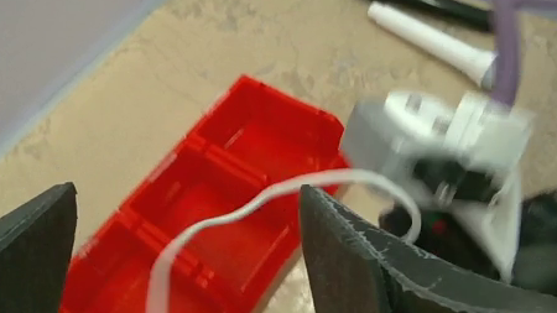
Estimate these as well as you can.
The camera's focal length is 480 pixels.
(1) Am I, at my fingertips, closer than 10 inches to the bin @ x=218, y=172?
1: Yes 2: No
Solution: 2
